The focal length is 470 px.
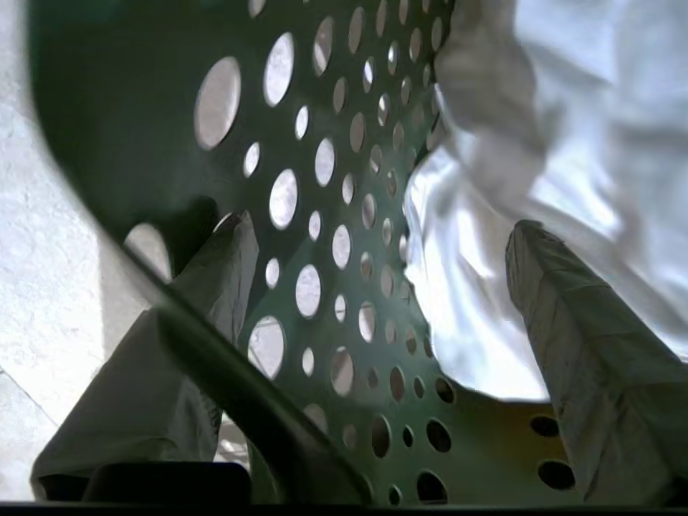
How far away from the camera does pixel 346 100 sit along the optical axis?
217mm

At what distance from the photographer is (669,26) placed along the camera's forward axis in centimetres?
22.7

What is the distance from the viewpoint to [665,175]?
0.248m

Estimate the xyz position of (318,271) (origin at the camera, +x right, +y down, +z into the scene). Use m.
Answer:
(-0.011, 0.006, 0.205)

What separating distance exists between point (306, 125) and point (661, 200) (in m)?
0.201

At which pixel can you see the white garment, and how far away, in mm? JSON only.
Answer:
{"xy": [560, 143], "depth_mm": 263}

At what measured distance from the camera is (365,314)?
250mm

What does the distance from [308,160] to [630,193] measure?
0.613ft

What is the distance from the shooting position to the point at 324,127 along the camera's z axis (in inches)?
7.99

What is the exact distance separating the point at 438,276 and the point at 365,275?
0.067 metres

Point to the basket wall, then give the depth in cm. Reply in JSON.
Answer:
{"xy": [323, 236], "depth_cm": 21.0}

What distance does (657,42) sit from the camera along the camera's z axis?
0.759 ft

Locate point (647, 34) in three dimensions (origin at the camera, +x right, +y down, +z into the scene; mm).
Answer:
(153, -113, 232)

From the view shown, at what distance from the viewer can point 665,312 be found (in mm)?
259

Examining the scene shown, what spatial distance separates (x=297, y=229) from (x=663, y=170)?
0.203 metres

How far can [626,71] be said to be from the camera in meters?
0.243
